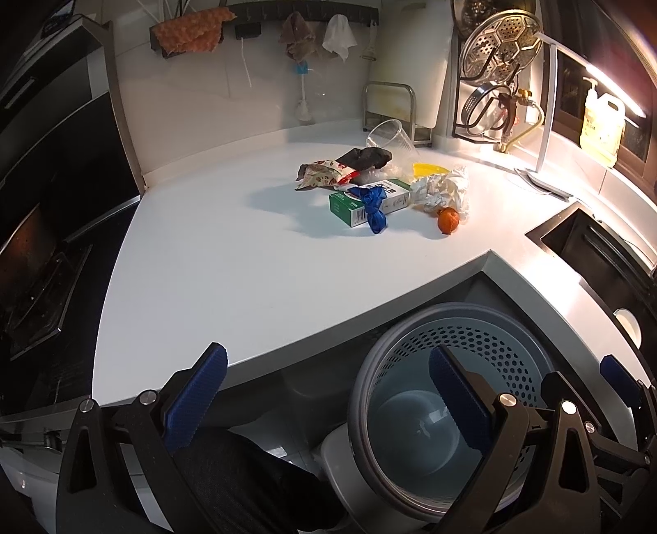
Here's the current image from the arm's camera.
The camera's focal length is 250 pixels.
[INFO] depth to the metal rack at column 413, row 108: 0.477 m
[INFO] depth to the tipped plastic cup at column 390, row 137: 0.333 m
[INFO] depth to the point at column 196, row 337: 0.200 m
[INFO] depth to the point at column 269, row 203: 0.365 m
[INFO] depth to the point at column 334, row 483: 0.345 m
